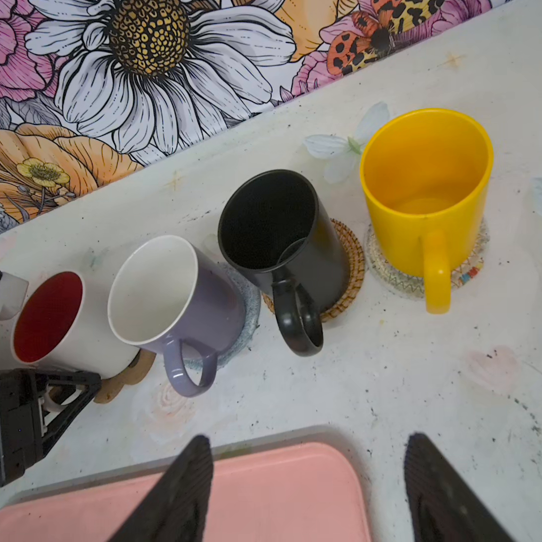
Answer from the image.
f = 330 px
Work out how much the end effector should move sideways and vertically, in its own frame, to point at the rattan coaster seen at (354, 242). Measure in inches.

right: 1.9 and down: 1.6

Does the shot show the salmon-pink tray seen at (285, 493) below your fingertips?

Yes

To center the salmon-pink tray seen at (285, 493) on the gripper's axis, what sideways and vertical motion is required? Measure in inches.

left: 0.6 and down: 6.8

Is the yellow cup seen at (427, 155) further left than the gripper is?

No

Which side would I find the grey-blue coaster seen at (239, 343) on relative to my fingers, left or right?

left

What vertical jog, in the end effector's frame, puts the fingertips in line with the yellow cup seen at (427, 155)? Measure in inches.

up: 1.6

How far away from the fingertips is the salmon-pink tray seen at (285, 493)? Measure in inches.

7.7

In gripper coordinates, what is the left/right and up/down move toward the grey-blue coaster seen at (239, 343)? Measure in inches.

left: 2.4 and down: 4.7

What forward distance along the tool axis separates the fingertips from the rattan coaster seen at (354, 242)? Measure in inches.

9.2

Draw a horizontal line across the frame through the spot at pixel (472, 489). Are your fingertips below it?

No

